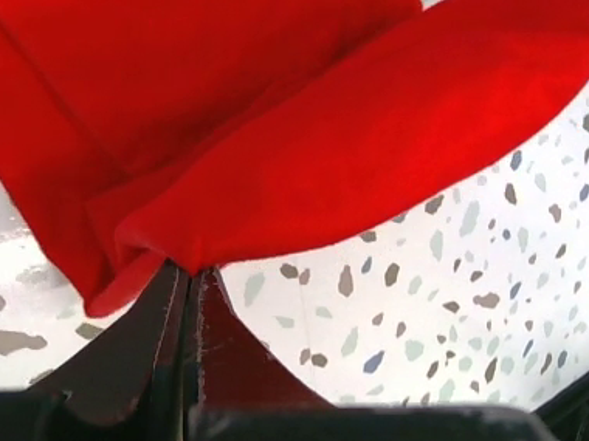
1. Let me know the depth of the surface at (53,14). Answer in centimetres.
25.1cm.
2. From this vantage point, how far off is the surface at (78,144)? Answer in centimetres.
27.0cm.
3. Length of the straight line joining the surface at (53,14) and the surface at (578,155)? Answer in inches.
17.0in.
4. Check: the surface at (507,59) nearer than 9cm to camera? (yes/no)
No.
